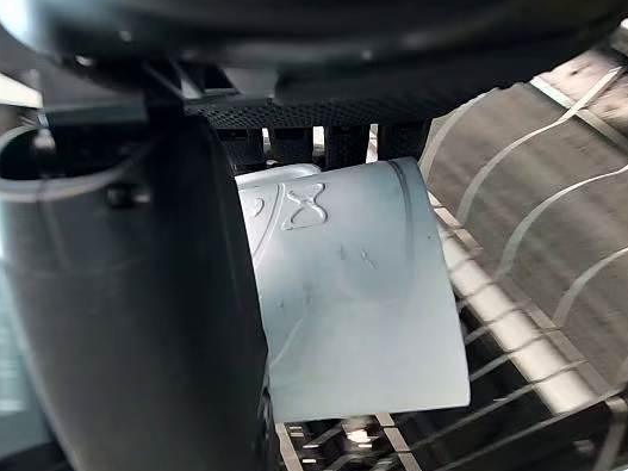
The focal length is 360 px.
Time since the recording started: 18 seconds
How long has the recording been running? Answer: The recording has been running for 18 seconds.
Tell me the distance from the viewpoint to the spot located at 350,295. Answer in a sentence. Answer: Looking through the camera, the spot located at 350,295 is about 93 mm away.
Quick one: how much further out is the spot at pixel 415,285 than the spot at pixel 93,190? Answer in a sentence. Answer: How much farther the spot at pixel 415,285 is than the spot at pixel 93,190 from the camera: 49 mm.
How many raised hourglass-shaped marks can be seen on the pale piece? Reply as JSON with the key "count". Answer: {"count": 1}
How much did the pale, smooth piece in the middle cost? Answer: I can't tell its price from the photo.
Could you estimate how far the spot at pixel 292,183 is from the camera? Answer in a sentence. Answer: The spot at pixel 292,183 appears at a camera distance of 104 mm.
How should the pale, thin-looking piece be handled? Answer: Hold it with a gentle but steady grip so it doesn't bend or slip.
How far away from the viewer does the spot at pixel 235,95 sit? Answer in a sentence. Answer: Looking through the camera, the spot at pixel 235,95 is about 61 mm away.
